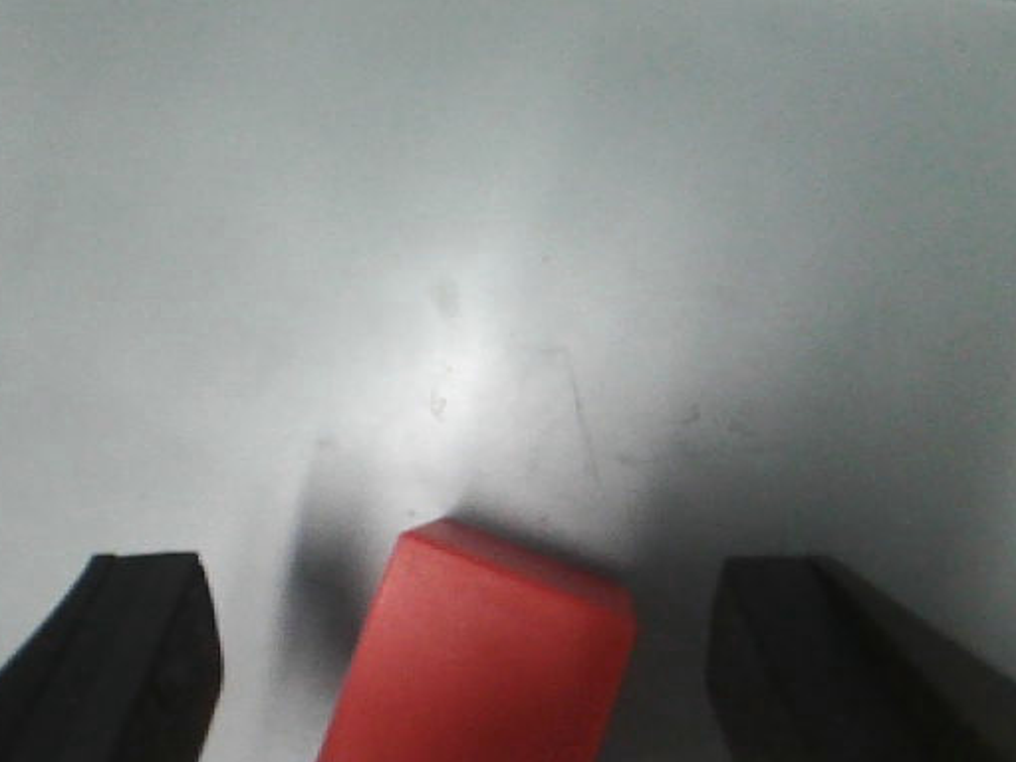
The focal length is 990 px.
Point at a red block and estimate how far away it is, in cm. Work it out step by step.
Location: (471, 715)
Edge pixels: (358, 647), (601, 735)
Apparent size = √((601 - 358)² + (735 - 647)²) = 258 px
Physical size ≈ 3.2 cm
Distance from the camera = focal length · physical size / apparent size = 990 · 3.2 / 258 = 12.3 cm
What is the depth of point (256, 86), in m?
0.176
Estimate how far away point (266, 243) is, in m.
0.174
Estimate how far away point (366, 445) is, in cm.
16.8
